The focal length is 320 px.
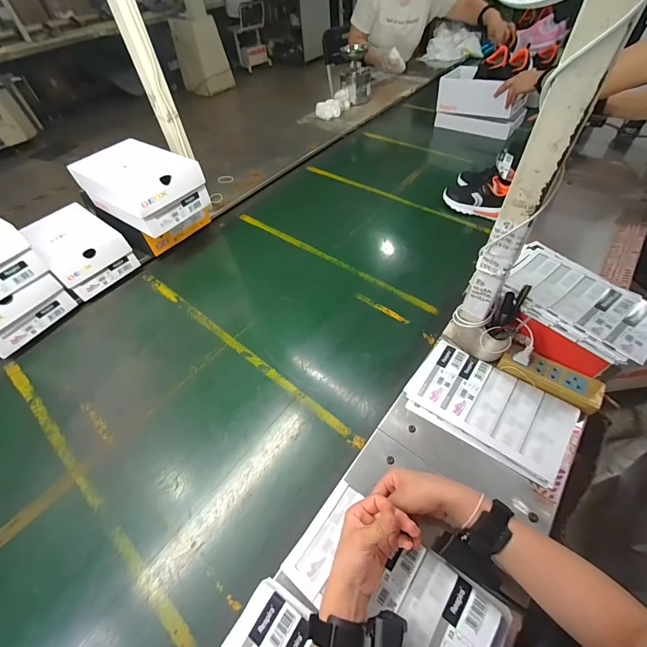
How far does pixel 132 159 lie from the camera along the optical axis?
75.3cm

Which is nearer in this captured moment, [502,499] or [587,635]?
[587,635]

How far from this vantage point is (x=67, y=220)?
2.687 ft

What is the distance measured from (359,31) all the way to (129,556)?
210.9 centimetres

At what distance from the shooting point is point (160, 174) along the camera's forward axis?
71.5 cm

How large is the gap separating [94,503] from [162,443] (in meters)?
0.132

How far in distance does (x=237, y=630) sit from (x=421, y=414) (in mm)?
385

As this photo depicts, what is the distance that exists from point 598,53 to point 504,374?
441 mm

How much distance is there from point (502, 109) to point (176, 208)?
1.191 meters

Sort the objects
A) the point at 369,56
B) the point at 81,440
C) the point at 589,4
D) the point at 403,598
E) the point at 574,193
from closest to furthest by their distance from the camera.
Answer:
the point at 589,4 → the point at 403,598 → the point at 81,440 → the point at 574,193 → the point at 369,56

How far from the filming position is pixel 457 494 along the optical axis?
40.6 cm

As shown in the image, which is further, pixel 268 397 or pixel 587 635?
pixel 268 397

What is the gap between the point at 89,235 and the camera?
804mm

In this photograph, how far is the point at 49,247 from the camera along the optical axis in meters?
0.768

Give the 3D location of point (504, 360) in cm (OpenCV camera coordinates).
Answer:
(32.8, 6.8, 57.4)

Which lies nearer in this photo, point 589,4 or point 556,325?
point 589,4

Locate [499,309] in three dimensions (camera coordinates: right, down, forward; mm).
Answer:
(311, -24, 560)

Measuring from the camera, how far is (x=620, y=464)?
1076 millimetres

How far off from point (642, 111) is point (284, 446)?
1.484 m

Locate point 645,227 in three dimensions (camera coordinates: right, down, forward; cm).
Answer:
(80.5, -24.0, 79.2)

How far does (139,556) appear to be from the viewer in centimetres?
47.5

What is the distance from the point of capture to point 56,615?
454 millimetres

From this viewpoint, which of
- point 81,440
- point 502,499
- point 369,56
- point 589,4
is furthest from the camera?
point 369,56
